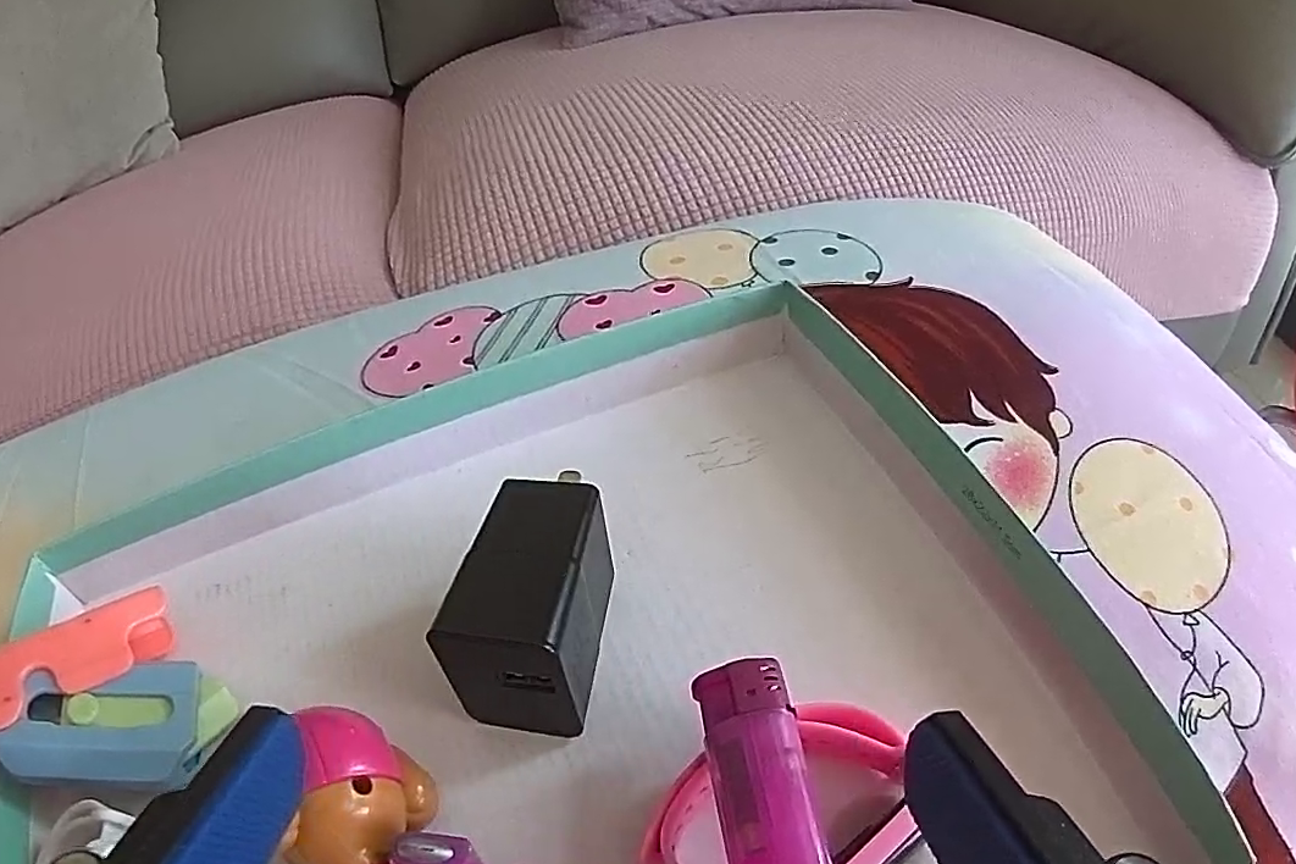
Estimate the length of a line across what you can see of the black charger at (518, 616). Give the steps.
Real span: about 6.2 cm
Edge pixels: (497, 725), (545, 480)
Apparent span = sqrt((545 - 497)^2 + (725 - 480)^2) = 250 px
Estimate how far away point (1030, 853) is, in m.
0.07
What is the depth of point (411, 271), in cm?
43.5
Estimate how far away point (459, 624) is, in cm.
16.2
